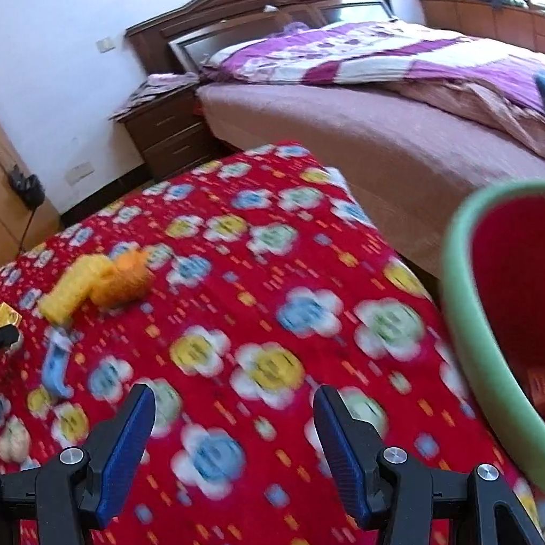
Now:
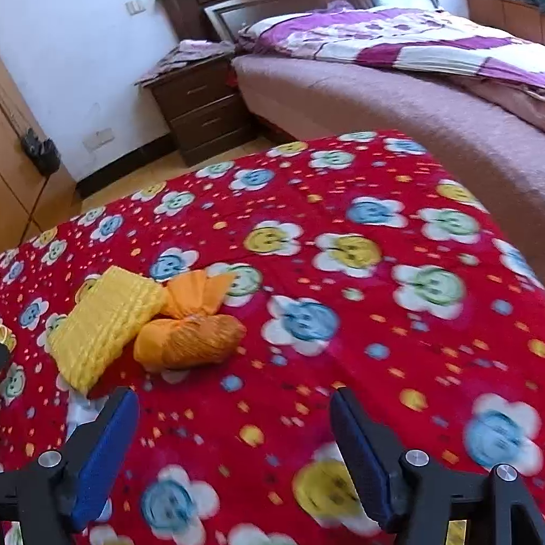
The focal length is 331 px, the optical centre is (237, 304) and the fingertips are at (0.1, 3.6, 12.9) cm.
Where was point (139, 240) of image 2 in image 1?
[102, 241]
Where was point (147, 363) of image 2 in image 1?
[99, 302]
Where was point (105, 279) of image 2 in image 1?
[78, 263]
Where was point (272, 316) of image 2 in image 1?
[172, 268]
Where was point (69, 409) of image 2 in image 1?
[50, 343]
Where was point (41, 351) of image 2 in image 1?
[35, 318]
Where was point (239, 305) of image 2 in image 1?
[155, 266]
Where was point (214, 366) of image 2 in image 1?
[137, 300]
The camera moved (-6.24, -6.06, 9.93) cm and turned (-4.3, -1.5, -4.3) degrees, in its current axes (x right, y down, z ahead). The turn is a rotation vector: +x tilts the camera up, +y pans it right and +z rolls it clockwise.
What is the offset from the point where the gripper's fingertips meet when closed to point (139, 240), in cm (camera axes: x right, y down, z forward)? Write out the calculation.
Match in image 1: (102, 241)
Lens distortion: too large to triangulate
Depth by eye ≈ 26.8 cm
Right of the camera ≈ -8.3 cm
Down from the camera ≈ -5.4 cm
Offset = (right, down, depth) - fingertips = (-8.3, -5.4, 26.8) - (0.1, 3.6, 12.9) = (-8.4, -9.0, 13.9) cm
Between the fingers? no
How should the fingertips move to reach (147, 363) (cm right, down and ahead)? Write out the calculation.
Match in image 1: (99, 302)
Lens distortion: small
Corrected for the turn = (99, 302) rotated by (4.3, 1.5, 4.3) degrees = (110, 267)
Shift in y = 267 - 363 = -96 px
Pixels from centre = 267 - 304 = -37 px
Depth = (focal length · move down - pixels from centre · move ahead) / shift = (331 · (-6.06) - (-37) · 9.93) / (-96) = (-2005.86 - (-367.41)) / (-96) = -1638.45 / (-96) = 17.1 cm
Right of the camera ≈ -4.8 cm
Down from the camera ≈ 3.1 cm
Offset = (right, down, depth) - fingertips = (-4.8, 3.1, 17.1) - (0.1, 3.6, 12.9) = (-4.9, -0.5, 4.2) cm
Between the fingers? no
